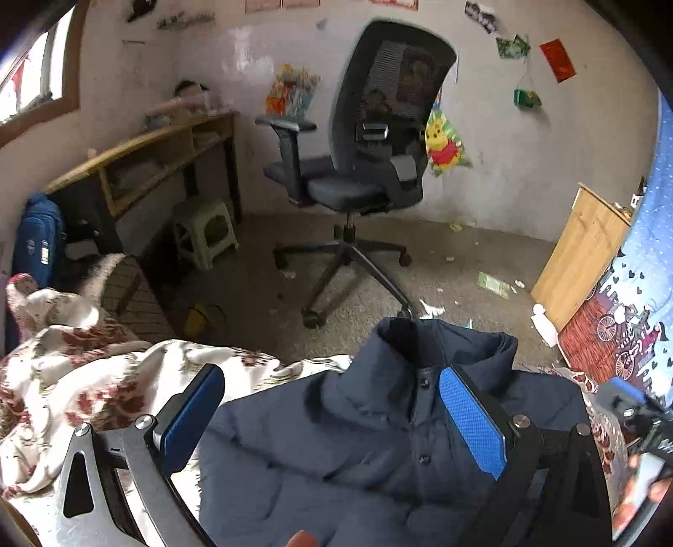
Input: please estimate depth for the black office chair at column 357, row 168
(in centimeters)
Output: 62.2 centimeters
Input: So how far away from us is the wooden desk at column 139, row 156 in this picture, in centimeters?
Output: 53.0 centimeters
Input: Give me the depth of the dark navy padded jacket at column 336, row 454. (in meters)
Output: 0.223 meters
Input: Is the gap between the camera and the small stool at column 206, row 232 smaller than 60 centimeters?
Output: No
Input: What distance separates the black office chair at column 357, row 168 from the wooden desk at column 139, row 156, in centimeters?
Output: 65.8 centimeters
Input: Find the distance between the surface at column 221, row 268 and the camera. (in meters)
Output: 1.213 meters
